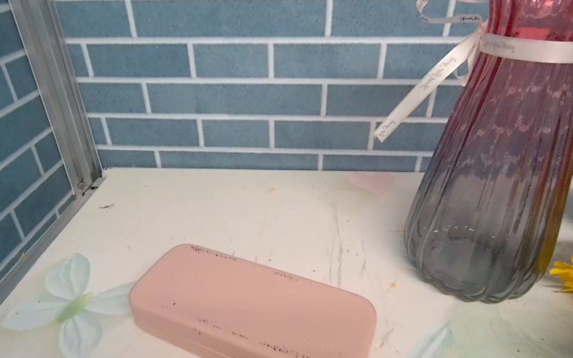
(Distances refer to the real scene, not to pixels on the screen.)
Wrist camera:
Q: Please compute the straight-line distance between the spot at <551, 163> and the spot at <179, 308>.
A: about 9.6 inches
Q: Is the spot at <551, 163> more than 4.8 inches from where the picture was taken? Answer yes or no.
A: yes
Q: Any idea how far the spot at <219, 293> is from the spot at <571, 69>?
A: about 9.5 inches
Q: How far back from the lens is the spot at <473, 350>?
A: about 9.7 inches
